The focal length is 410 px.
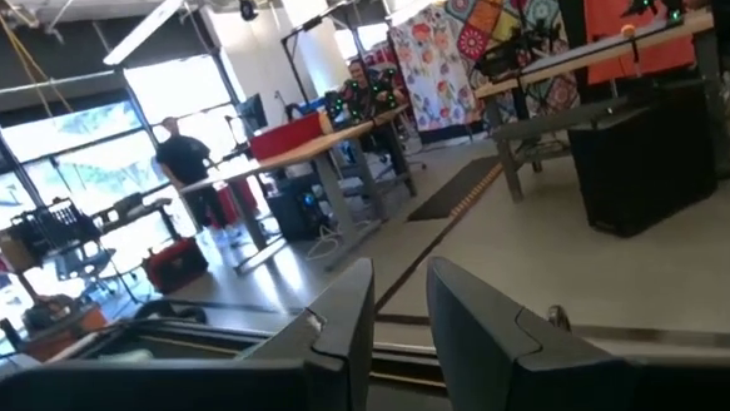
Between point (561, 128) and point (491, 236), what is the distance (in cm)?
78.7

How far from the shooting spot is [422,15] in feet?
16.64

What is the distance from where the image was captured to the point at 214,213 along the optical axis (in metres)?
4.67

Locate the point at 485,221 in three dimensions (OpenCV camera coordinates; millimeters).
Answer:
(822, 107, 2772)

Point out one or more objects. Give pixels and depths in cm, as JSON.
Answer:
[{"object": "person", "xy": [178, 156], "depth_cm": 439.0}]

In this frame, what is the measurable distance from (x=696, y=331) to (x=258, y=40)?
17.177 feet

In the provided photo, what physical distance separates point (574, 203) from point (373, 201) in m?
1.61

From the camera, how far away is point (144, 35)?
4630 mm

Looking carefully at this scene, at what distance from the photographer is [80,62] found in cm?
461.1

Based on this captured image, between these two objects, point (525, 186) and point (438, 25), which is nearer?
point (525, 186)

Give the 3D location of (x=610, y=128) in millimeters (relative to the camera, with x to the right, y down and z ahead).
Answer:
(1089, -342, 1781)

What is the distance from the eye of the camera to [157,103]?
16.521 feet

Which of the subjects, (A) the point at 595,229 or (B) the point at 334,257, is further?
(B) the point at 334,257

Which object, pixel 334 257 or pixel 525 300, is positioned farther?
pixel 334 257

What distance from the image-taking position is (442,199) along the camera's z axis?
351.5 centimetres

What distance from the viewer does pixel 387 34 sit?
17.637ft

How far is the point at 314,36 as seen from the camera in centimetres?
464.1

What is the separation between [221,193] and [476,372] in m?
4.84
